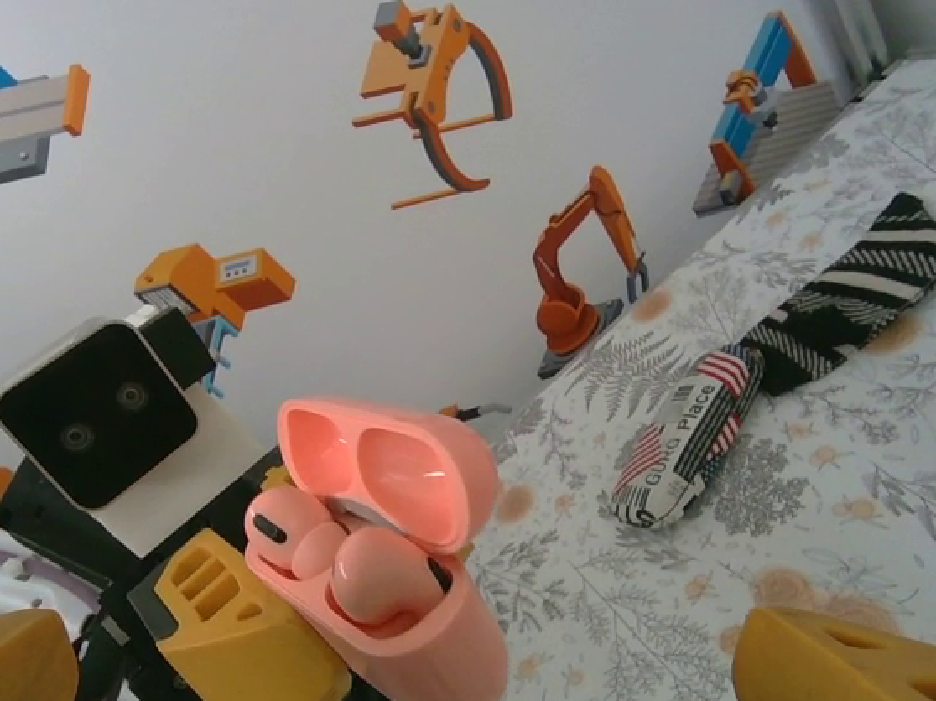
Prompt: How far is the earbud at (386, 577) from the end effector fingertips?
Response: 1.1 cm

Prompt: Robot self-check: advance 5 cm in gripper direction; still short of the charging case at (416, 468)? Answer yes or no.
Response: no

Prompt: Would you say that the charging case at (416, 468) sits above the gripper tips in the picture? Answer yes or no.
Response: yes

